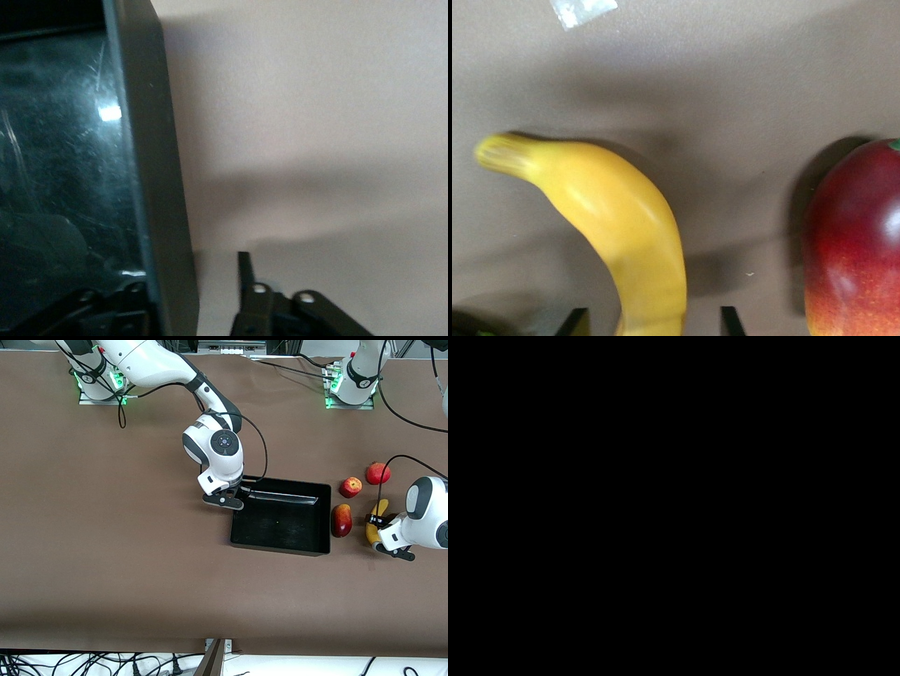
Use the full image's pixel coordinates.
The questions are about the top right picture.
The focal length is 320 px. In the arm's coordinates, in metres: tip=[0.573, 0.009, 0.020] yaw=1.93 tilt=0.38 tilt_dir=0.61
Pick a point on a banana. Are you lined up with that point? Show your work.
Banana: at (624, 231)
Going straight down, the gripper lands at: (655, 322)
Error right in the image: about -0.010 m
Error up in the image: about 0.059 m
Image right, in the arm's axes = (cos(yaw), sin(yaw)) = (cos(1.93), sin(1.93)) = (-0.352, 0.936)
Image up, in the arm's axes = (-sin(yaw), cos(yaw)) = (-0.936, -0.352)
Move = error right * image right + error up * image up = -0.010 * (-0.352, 0.936) + 0.059 * (-0.936, -0.352) = (-0.052, -0.030) m
Goal = tip + move = (0.573, 0.009) + (-0.052, -0.030) = (0.521, -0.021) m
Distance to move = sqrt((-0.052)^2 + (-0.030)^2) = 0.060 m
Lined up (within 0.02 m)? 0.060 >= 0.02, so no
